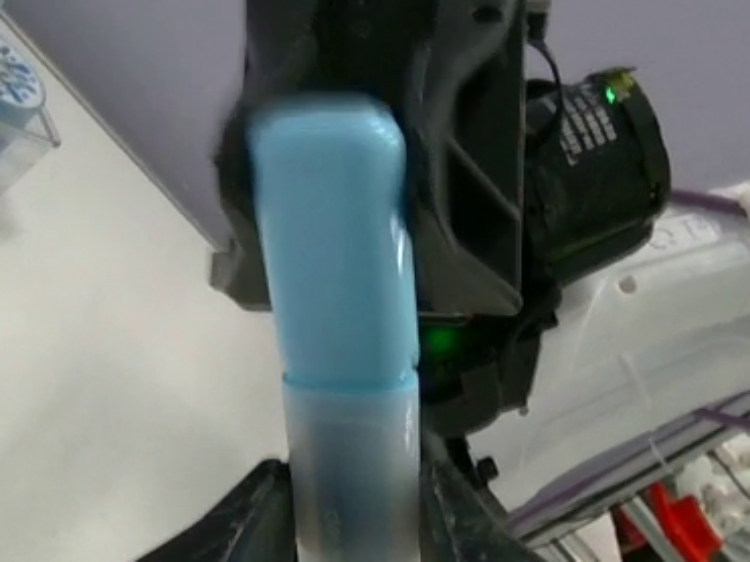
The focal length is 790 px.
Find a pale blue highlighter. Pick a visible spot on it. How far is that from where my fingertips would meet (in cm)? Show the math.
Where the fingertips would meet: at (356, 474), depth: about 14.9 cm
Pale blue highlighter: at (326, 152), depth: about 11.3 cm
Ahead = object depth - fingertip depth = 11.3 - 14.9 = -3.6 cm
Right of the fingertips: about -0.3 cm
Down from the fingertips: about -5.0 cm
Distance = sqrt(ahead^2 + right^2 + down^2) = sqrt((-3.6)^2 + (-0.3)^2 + (-5.0)^2) = 6.2 cm
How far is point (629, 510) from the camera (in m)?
1.380
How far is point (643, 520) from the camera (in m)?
1.382
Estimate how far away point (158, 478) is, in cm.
46.3
